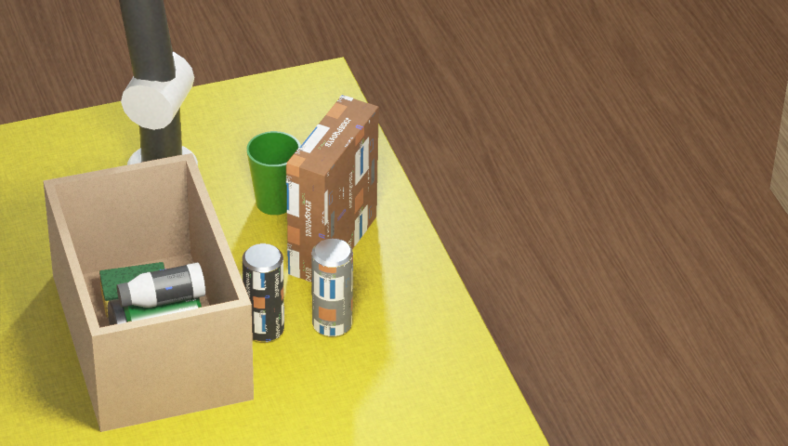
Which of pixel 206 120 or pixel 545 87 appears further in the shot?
pixel 545 87

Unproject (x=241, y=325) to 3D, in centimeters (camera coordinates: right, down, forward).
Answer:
(-19.0, 12.8, 298.6)

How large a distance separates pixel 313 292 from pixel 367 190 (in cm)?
20.9

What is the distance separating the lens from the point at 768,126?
15.527 ft

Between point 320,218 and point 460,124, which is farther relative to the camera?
point 460,124

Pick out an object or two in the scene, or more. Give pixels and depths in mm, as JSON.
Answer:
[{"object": "bottle", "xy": [163, 287], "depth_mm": 3053}]

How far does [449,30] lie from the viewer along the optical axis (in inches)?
194.63

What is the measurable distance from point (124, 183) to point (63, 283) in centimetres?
15.5

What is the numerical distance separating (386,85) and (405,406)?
70.97 inches

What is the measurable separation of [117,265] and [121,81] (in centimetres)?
159.2

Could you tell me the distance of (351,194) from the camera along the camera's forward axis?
3222mm

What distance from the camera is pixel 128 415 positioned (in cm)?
303.0

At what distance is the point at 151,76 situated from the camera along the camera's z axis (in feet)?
10.60

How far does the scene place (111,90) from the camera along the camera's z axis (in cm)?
477.5

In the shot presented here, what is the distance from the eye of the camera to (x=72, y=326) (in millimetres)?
3128

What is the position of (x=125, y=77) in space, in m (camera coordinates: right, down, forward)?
(-0.536, -0.291, 4.807)

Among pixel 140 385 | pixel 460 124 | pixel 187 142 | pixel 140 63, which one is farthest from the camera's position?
pixel 460 124

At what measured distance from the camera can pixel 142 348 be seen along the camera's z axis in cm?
296.0
